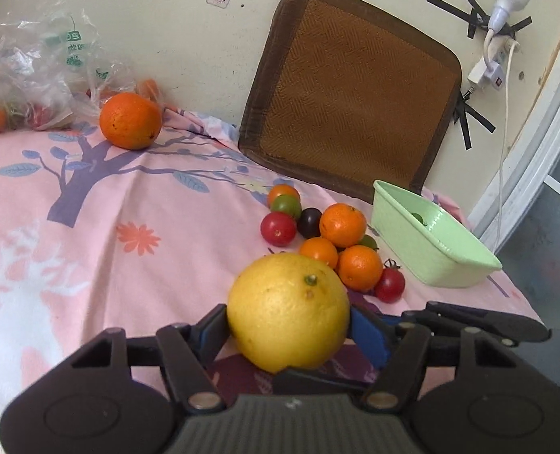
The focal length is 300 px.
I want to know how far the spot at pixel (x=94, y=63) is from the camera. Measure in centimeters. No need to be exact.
About 29 centimeters
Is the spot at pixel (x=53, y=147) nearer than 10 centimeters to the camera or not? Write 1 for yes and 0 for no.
0
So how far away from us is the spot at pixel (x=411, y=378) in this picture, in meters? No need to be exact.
About 0.06 meters
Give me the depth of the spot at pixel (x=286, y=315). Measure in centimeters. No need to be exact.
About 12 centimeters
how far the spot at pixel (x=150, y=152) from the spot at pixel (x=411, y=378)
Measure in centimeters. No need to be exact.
About 32 centimeters
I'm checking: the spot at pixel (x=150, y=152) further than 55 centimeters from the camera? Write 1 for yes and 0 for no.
0
